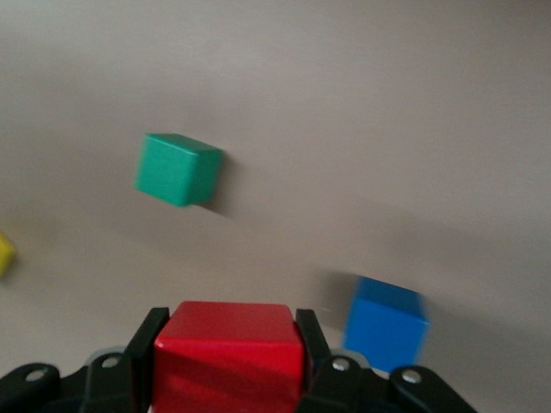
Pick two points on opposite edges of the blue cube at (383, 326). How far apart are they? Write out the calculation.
Actual span ≈ 5.2 cm
Edges: (348, 316), (423, 338)
Span in the image = √((423 - 348)² + (338 - 316)²) = 78 px
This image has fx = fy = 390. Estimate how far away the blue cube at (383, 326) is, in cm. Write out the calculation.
Distance = focal length × actual span / span in the image = 390 × 5.2 / 78 = 26.0 cm
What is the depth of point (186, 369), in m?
0.132
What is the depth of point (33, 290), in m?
0.439
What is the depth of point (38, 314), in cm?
44.2
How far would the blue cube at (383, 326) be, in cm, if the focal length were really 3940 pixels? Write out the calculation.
Distance = focal length × actual span / span in the image = 3940 × 5.2 / 78 = 262.7 cm
